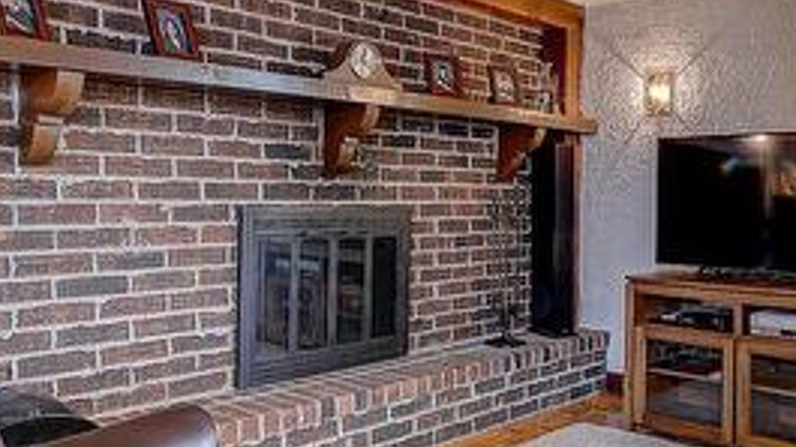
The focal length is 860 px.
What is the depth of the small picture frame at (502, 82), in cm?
441.8
